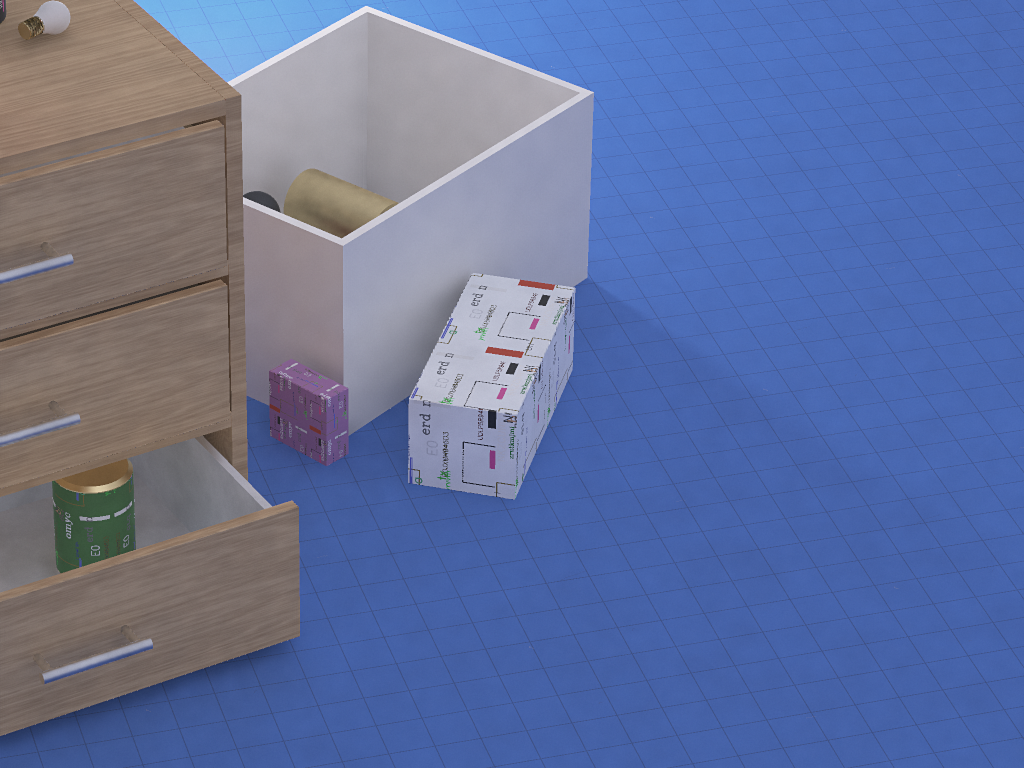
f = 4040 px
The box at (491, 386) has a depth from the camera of 387 cm.
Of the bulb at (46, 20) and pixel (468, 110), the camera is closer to the bulb at (46, 20).
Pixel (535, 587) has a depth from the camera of 376 cm.
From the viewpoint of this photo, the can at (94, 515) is 367 cm away.
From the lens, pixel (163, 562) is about 353 cm away.
